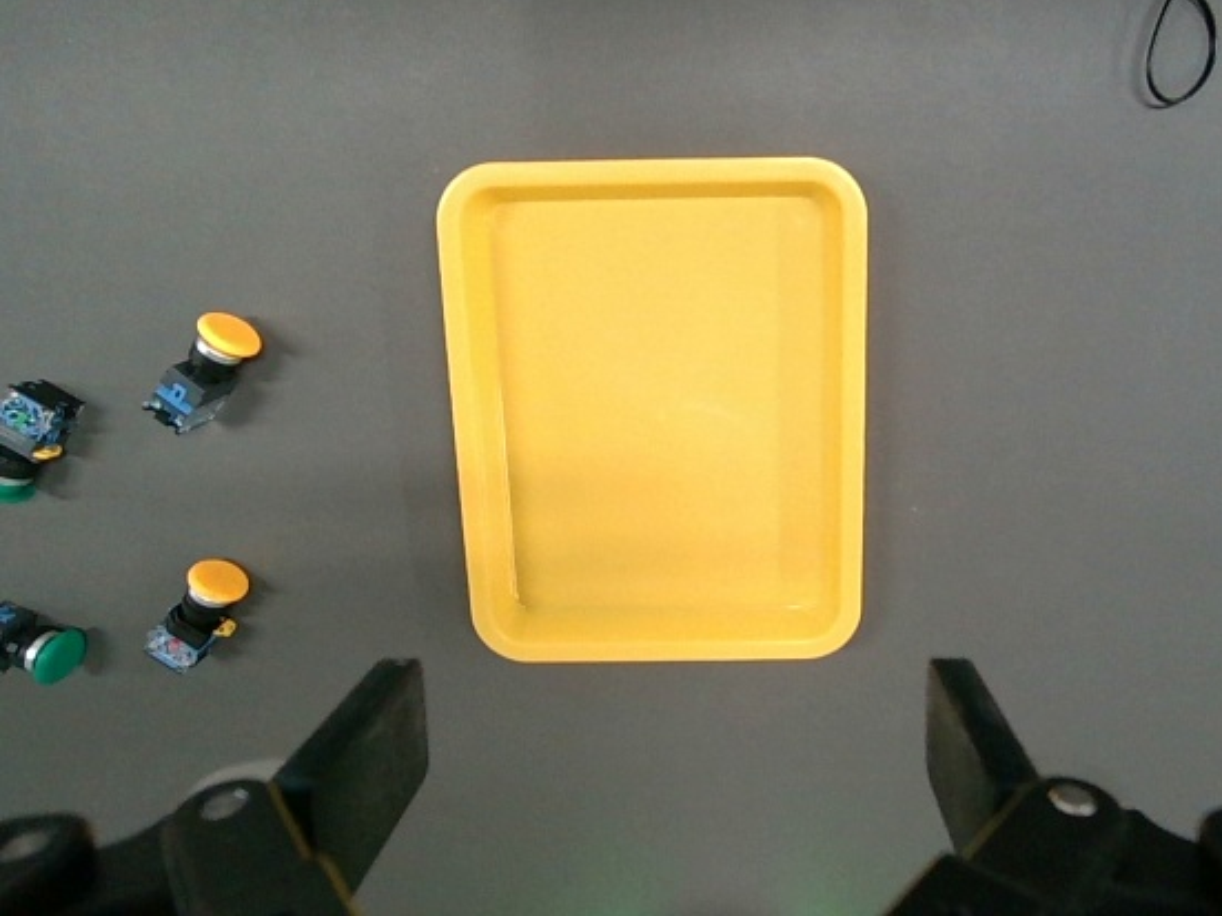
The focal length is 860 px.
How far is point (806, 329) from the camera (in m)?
0.56
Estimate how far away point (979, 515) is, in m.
0.59
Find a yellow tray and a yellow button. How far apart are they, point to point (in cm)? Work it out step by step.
Yellow tray: pixel (653, 318), depth ~ 56.6 cm
Yellow button: pixel (225, 333), depth ~ 54.7 cm
Gap across the image ~ 27.4 cm
Depth gap = 56.6 - 54.7 = 1.9 cm
Straight-line distance = sqrt(gap across the image**2 + depth gap**2) = sqrt(27.4**2 + 1.9**2) = 27.5 cm
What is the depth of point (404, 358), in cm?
57.7
